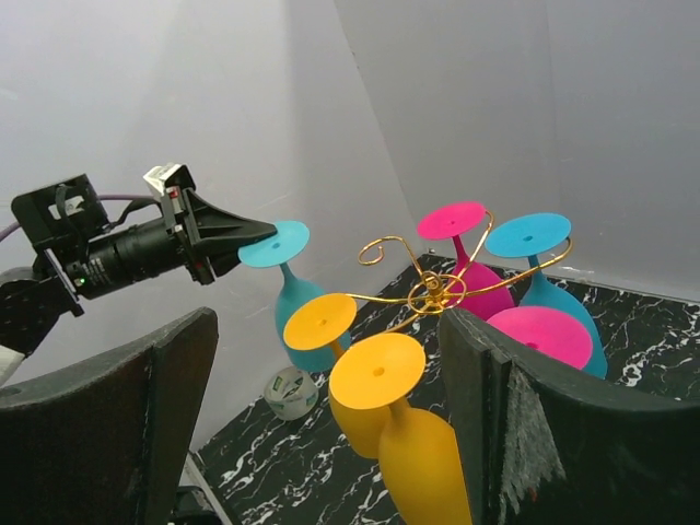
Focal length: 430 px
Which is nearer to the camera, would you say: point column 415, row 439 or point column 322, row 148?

point column 415, row 439

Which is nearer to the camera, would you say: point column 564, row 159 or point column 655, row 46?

point column 655, row 46

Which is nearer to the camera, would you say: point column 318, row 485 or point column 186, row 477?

point column 318, row 485

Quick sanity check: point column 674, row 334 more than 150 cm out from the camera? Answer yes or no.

No

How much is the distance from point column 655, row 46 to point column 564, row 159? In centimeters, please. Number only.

20.8

